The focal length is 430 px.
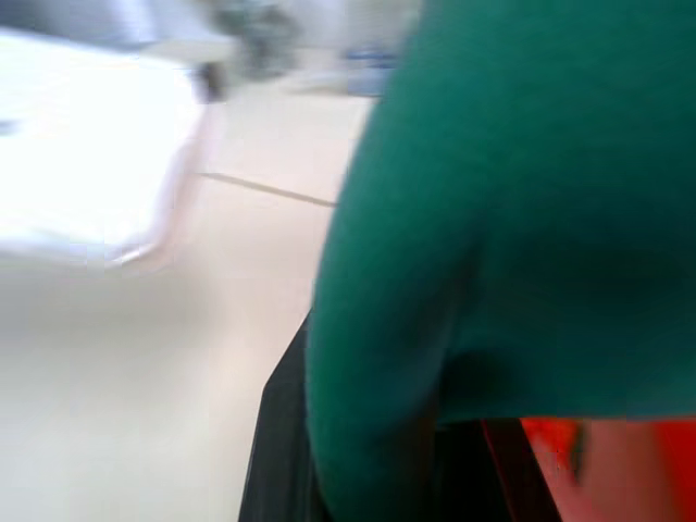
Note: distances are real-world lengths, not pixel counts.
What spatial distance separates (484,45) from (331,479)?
0.192 ft

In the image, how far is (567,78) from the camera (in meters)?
0.048

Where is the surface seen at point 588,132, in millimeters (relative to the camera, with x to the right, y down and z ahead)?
(28, -15, 48)

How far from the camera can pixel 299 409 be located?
0.062 meters

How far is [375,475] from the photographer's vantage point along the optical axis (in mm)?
57

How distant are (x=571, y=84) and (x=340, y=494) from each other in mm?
59

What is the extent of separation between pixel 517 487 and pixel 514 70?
0.178ft

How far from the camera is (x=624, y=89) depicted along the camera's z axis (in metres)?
0.047

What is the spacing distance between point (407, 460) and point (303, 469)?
0.014 metres

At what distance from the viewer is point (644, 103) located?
0.153 feet

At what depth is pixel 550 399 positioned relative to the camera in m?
0.066

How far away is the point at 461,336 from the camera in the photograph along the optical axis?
0.199 feet

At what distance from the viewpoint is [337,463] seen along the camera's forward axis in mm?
57

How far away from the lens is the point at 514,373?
63 mm

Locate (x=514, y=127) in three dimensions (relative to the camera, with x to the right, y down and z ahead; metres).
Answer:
(0.020, -0.016, 0.050)

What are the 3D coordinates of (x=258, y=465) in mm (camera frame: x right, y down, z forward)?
(-11, 28, 59)
